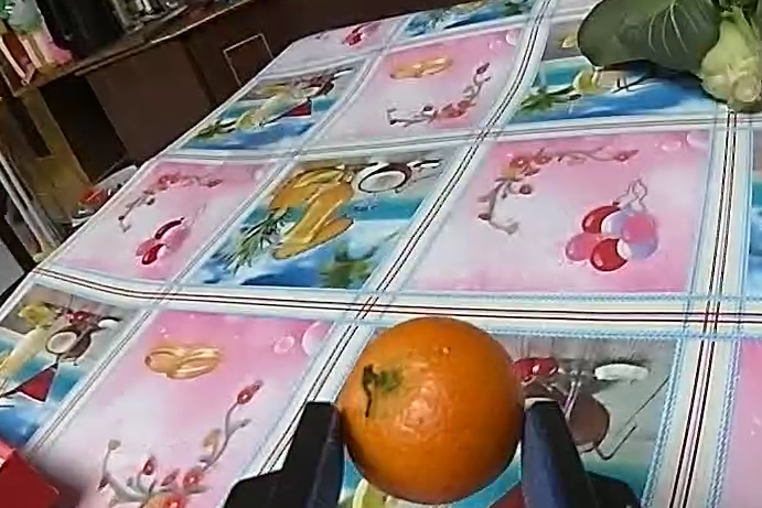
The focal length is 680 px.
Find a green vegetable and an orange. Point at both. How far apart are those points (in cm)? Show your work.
Green vegetable: pixel (707, 12), depth ~ 32.1 cm
Orange: pixel (431, 395), depth ~ 11.2 cm
Gap in the image plane ~ 21.1 cm
Depth gap = 32.1 - 11.2 = 20.9 cm
Distance = sqrt(gap in the image plane**2 + depth gap**2) = sqrt(21.1**2 + 20.9**2) = 29.7 cm
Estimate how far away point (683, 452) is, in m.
0.187
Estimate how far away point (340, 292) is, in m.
0.313
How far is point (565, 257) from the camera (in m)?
0.280
